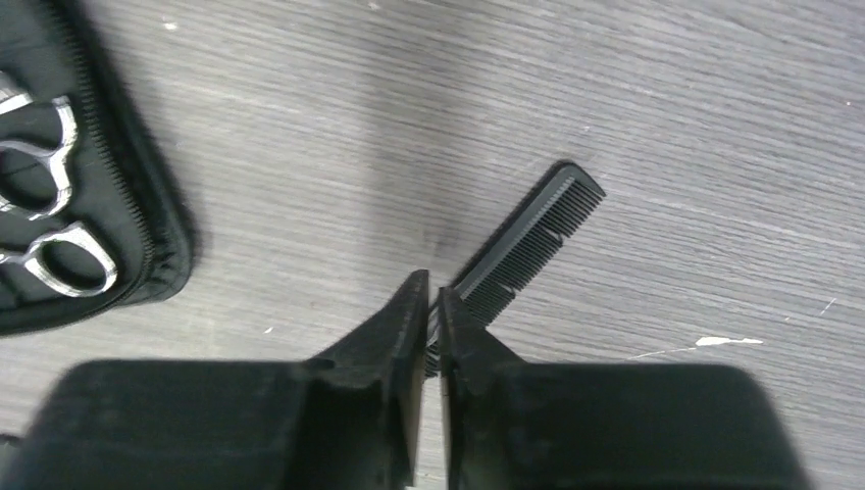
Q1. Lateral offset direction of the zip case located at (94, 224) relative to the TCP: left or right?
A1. Left

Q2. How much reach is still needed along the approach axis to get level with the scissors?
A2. 0.9 in

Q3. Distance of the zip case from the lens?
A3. 5.7 in

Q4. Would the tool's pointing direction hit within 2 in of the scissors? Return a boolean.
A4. False

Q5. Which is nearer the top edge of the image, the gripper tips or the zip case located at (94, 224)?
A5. The zip case located at (94, 224)

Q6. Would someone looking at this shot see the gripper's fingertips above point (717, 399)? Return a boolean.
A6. True

